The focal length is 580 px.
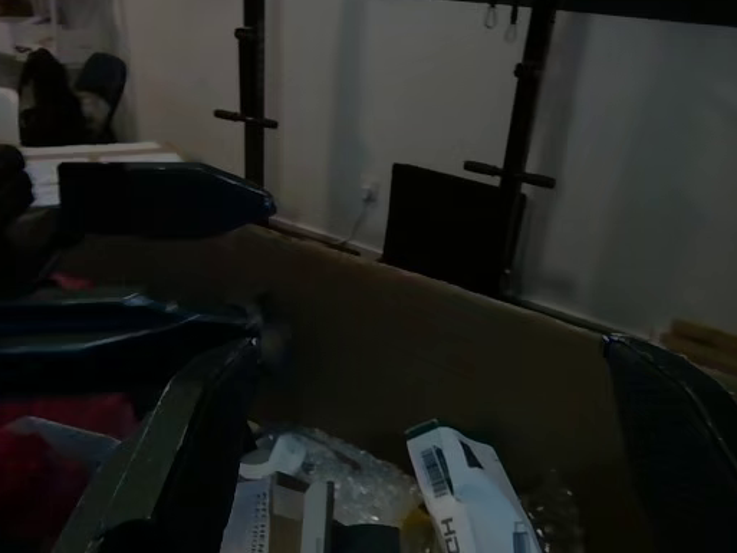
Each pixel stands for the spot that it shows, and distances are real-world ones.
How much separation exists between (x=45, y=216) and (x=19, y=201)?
1.3 centimetres

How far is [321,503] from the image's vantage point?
0.220 m

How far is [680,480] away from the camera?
0.080 metres

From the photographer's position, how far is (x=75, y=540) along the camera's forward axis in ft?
0.220

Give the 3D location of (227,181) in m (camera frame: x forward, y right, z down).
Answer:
(0.203, -0.049, -0.033)

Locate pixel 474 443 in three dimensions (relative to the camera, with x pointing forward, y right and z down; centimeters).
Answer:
(30.9, 5.5, 8.8)

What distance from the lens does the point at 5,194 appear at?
0.545 ft

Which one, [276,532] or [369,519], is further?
[369,519]

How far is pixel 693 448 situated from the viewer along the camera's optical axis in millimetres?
79

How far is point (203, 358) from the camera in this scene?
9.7 cm

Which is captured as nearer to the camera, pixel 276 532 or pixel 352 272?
pixel 276 532

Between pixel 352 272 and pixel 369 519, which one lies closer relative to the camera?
pixel 369 519

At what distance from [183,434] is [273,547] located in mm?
154

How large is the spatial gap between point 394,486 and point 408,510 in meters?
0.015

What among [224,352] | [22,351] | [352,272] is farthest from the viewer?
[352,272]

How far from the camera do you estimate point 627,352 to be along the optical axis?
9.6 cm

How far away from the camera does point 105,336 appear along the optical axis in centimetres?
12.9

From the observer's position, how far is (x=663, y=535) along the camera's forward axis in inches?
3.20

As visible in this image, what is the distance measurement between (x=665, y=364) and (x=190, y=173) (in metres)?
0.161

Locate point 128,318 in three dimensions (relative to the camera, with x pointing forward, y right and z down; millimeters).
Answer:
(132, -54, 9)

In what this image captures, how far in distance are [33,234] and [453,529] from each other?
8.30 inches

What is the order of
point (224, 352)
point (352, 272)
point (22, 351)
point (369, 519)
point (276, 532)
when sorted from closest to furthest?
point (224, 352) → point (22, 351) → point (276, 532) → point (369, 519) → point (352, 272)
